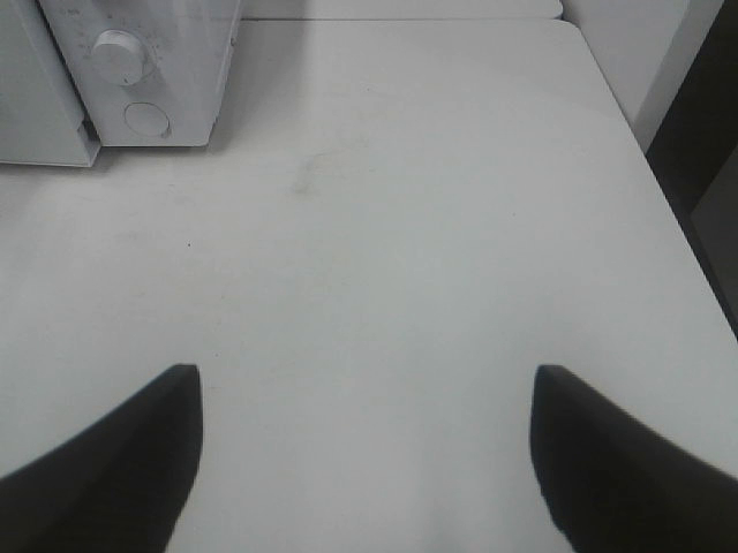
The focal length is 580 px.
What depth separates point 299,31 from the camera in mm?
665

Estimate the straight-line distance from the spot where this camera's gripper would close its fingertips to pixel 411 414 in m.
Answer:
0.254

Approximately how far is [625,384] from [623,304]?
0.216ft

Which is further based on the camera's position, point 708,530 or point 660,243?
point 660,243

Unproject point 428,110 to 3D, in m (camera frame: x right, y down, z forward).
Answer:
(0.059, -0.144, 0.574)

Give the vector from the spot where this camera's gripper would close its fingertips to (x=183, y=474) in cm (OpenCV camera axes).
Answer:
(-3.5, 0.9, -1.3)

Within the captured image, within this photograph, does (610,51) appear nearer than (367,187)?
No

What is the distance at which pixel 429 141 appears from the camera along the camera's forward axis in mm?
542

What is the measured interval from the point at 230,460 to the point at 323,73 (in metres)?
0.415

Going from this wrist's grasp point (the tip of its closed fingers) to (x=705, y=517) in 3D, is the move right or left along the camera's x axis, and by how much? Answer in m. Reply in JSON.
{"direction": "right", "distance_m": 0.039}

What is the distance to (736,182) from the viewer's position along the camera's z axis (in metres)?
1.196

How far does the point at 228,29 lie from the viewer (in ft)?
1.918

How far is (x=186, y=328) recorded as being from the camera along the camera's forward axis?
1.332ft

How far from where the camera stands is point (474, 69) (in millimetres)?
620

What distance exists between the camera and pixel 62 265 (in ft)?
1.449

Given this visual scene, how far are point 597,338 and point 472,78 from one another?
32.3 centimetres

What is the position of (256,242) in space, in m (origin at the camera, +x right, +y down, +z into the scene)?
(-0.090, -0.010, 0.458)

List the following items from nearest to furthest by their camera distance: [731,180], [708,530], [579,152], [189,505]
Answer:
1. [708,530]
2. [189,505]
3. [579,152]
4. [731,180]

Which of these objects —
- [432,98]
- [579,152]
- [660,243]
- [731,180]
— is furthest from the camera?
[731,180]

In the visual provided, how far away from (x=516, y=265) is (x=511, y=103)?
21.5cm

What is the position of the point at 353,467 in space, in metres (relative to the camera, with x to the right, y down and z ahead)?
(-0.009, 0.126, 0.342)

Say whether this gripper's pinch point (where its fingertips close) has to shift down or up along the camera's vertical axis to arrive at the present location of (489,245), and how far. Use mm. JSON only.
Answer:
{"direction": "up", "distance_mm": 38}

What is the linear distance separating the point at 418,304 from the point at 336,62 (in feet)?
1.078

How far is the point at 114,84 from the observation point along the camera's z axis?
1.506 ft

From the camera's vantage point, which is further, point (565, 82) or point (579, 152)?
point (565, 82)

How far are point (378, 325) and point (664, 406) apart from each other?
0.624ft

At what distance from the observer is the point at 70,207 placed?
0.481 metres
